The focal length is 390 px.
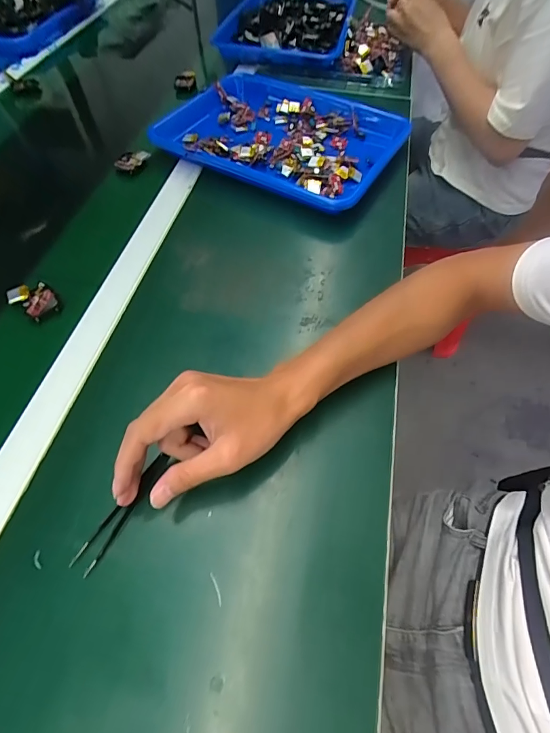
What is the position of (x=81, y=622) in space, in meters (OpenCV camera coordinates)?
(-0.136, 0.180, 0.281)

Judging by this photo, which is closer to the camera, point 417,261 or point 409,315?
point 409,315

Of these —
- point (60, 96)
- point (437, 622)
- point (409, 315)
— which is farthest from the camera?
point (60, 96)

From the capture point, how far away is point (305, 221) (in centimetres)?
53.0

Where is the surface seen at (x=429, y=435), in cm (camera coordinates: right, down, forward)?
(49.3, 21.8, 122.9)

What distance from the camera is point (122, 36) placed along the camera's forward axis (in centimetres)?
109.1

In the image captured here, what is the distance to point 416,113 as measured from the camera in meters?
1.169

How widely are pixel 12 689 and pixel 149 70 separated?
54.70 inches

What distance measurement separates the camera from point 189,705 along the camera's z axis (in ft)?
0.840

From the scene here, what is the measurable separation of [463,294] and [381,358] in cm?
10.2

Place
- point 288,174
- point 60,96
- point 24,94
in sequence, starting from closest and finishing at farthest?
point 288,174, point 24,94, point 60,96

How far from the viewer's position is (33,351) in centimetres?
44.5

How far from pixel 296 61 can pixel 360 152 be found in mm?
246

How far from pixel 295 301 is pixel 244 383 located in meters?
0.158

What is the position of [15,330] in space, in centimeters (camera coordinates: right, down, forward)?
(-28.1, -4.0, 42.9)

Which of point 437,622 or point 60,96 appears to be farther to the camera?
point 60,96

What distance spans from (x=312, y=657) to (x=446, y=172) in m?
0.851

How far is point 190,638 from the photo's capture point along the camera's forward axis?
0.275 meters

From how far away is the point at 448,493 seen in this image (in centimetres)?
51.1

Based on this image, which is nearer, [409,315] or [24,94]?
[409,315]

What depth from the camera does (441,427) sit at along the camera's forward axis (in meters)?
1.217

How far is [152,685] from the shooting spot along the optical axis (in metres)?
0.262

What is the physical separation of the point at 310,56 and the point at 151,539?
0.814 metres
